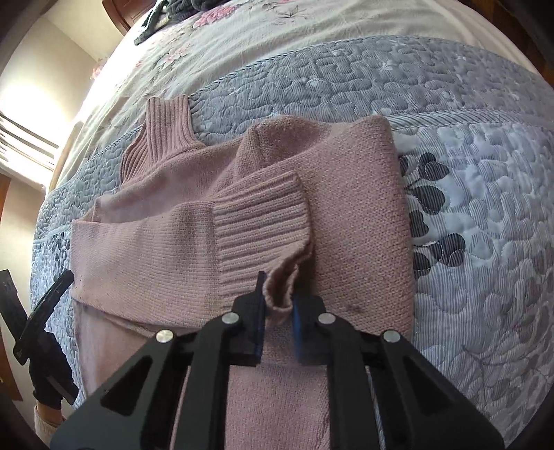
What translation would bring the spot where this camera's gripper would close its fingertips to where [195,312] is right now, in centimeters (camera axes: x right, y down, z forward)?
(-6.4, 2.9, 1.6)

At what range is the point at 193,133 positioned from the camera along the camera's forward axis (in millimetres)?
223

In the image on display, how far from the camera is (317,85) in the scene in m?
0.178

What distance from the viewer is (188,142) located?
0.212 m

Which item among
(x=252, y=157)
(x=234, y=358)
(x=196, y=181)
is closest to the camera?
(x=234, y=358)

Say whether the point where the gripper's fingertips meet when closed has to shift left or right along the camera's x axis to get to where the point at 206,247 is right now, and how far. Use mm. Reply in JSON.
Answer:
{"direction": "left", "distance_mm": 56}

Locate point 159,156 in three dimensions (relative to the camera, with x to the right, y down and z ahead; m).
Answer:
(-0.145, -0.088, 0.221)

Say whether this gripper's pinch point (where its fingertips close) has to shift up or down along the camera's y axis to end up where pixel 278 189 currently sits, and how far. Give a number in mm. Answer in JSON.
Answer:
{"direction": "up", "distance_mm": 62}

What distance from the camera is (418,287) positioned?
0.105 m

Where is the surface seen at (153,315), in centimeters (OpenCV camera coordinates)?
(-11.5, 8.2, 16.0)

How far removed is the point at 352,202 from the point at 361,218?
0.44 inches

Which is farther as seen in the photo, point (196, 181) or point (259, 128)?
point (196, 181)

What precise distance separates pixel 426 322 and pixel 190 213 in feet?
0.630

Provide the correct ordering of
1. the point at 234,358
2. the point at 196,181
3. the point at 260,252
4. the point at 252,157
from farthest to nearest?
the point at 196,181 → the point at 252,157 → the point at 260,252 → the point at 234,358

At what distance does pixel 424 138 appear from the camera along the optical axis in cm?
12.5

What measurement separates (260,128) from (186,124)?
0.134 meters

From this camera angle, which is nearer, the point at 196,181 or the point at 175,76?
the point at 196,181

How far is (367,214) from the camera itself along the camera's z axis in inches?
4.37

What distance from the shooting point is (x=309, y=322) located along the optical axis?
7.7 centimetres

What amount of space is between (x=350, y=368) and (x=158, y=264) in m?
0.185

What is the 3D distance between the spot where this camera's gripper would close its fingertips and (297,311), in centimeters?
4.5

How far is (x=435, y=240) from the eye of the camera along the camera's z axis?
10.8 cm

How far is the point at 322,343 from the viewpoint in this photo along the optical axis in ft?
0.226

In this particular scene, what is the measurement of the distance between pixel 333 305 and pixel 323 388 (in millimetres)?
56

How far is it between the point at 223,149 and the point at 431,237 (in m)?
0.186

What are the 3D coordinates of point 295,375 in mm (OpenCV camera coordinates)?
(11, 97, 115)

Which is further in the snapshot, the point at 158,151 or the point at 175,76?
the point at 175,76
